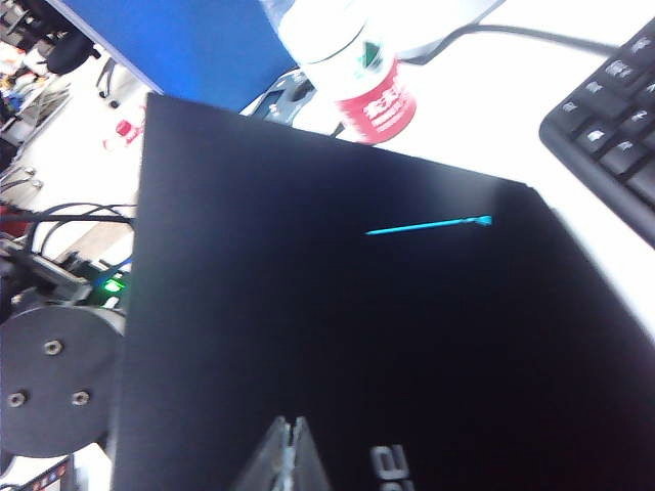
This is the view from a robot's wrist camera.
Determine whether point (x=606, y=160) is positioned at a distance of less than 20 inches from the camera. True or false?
True.
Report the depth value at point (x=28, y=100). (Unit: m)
4.006 metres.
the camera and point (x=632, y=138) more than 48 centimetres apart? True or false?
False.
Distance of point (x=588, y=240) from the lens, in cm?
28.0 centimetres.
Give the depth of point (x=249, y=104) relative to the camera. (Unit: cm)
68.9 centimetres.
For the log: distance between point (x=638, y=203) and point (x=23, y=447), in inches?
12.6 inches.
